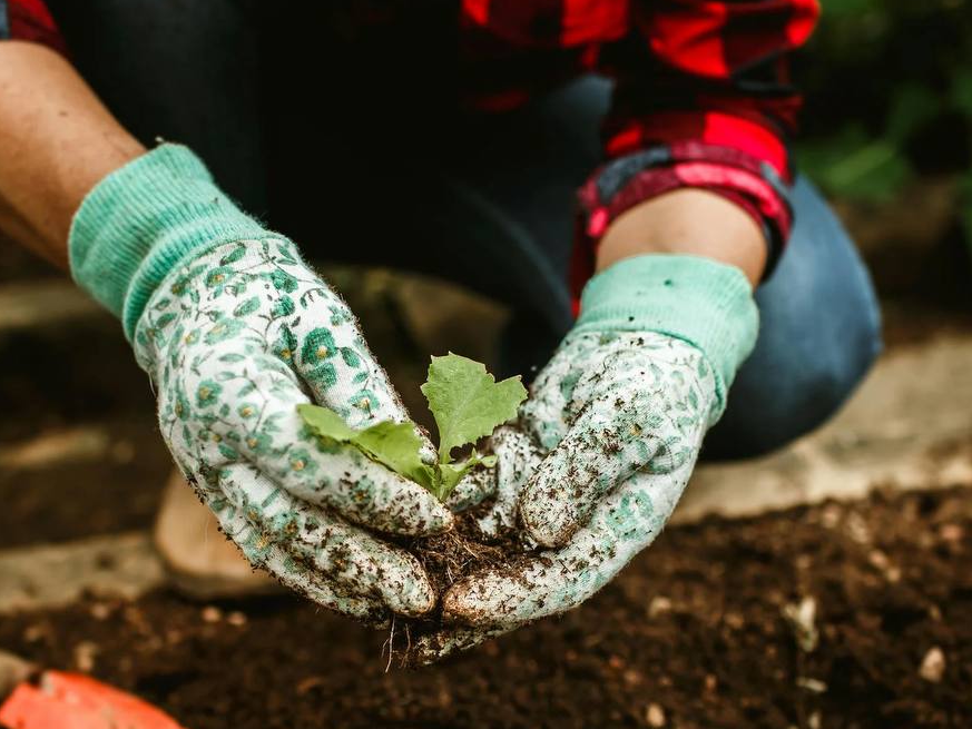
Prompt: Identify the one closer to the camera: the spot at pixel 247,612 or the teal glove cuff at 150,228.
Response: teal glove cuff at 150,228

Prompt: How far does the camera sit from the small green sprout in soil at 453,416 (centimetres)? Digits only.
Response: 65.9

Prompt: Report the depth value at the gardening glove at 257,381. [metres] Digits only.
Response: 0.607

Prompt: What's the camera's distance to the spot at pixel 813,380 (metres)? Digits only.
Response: 0.903

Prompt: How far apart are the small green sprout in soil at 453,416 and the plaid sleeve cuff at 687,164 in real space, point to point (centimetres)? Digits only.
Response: 20.9

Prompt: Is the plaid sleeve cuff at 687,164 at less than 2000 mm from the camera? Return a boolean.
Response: true

